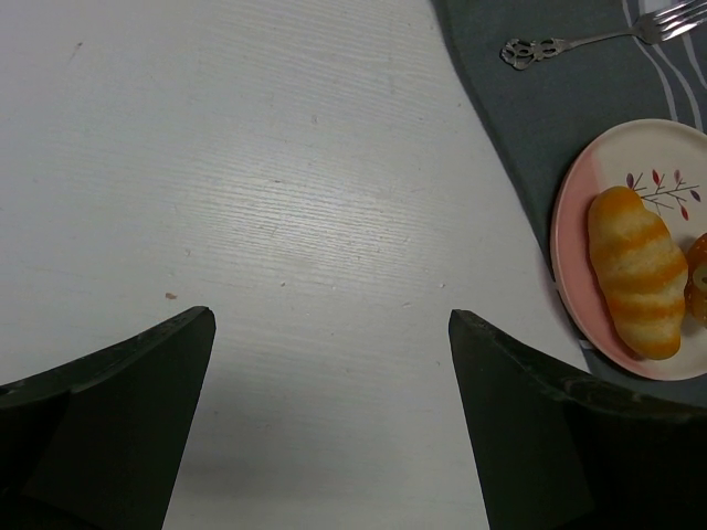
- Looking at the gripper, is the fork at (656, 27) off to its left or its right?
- Right, as far as I can tell.
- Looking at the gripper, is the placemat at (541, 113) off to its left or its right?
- Right, as far as I can tell.
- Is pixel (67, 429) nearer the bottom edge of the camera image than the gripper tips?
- Yes.
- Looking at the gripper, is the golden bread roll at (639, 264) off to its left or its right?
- Right, as far as I can tell.
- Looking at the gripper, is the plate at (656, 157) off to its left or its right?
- Right, as far as I can tell.
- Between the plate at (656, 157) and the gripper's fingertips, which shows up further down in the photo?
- In the photo, the gripper's fingertips appear further down.
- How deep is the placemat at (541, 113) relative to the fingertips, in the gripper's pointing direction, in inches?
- 8.9 in ahead.
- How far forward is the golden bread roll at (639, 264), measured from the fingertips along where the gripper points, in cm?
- Estimated 11.4 cm.
